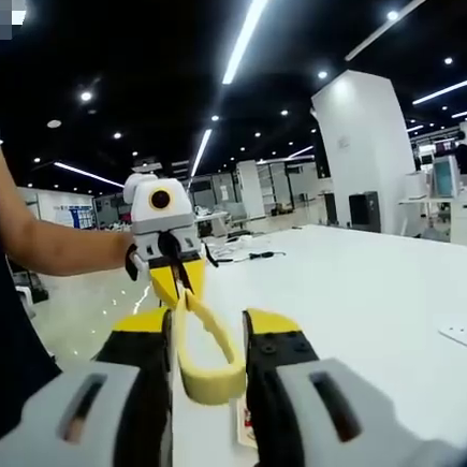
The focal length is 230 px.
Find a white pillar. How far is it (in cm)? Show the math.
Position in the image: (248, 176)
Edges: (246, 161), (255, 217)
Size in pixels = √((255 − 246)² + (217 − 161)²) = 57 px
Real size ≈ 134.5 cm
Distance = focal length × real size / size in pixels = 230 × 134.5 / 57 = 542.7 cm
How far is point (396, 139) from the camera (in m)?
2.210
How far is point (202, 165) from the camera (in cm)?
509.2
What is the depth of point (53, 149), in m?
3.550
